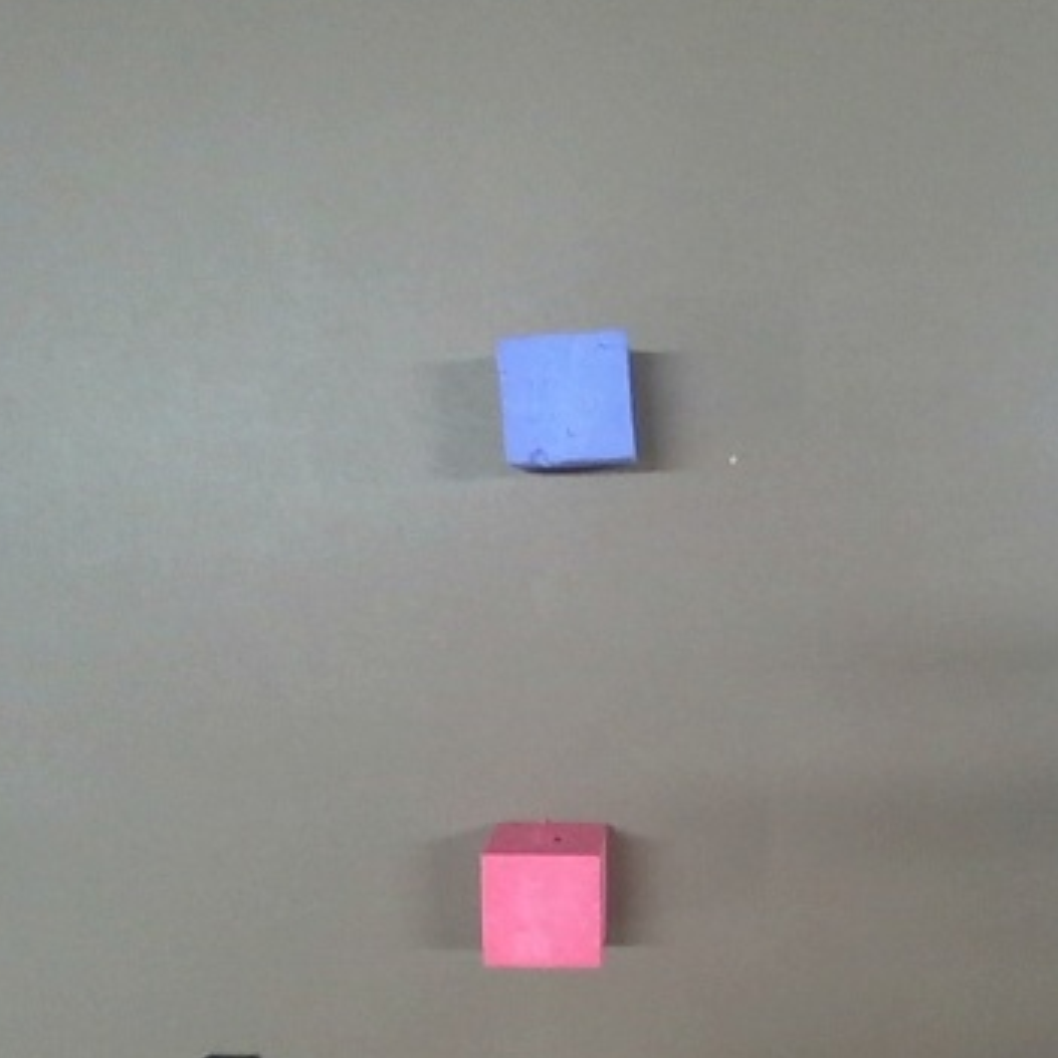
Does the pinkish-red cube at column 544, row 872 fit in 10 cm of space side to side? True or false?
true
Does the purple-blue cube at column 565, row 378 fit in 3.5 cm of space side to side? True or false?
false
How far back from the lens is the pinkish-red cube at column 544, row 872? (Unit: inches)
23.0 in
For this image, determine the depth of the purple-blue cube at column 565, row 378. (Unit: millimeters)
549 mm
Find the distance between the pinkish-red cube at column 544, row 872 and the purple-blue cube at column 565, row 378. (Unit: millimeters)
241 mm
